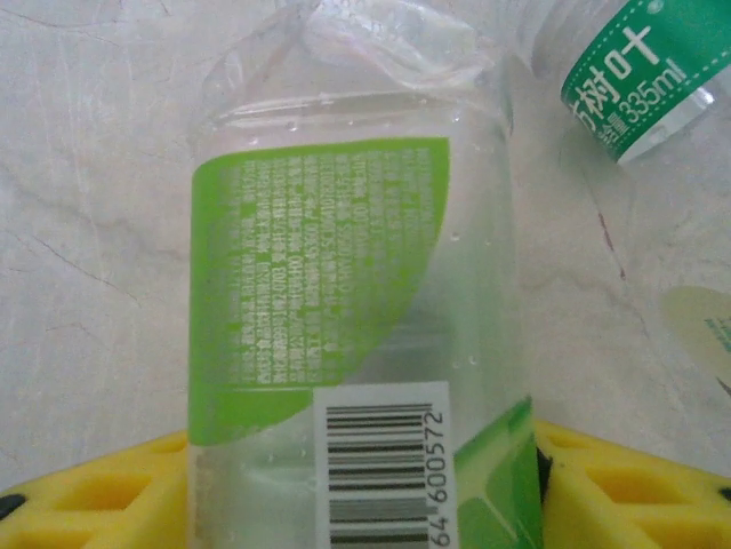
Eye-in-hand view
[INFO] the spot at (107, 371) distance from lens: 13 cm
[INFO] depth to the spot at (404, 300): 6 cm
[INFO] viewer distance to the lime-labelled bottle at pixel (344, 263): 6 cm
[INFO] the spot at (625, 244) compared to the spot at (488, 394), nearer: the spot at (488, 394)
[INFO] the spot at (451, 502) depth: 6 cm
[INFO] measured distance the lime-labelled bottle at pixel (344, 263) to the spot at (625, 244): 8 cm
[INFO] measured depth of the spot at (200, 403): 6 cm
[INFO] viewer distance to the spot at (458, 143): 6 cm
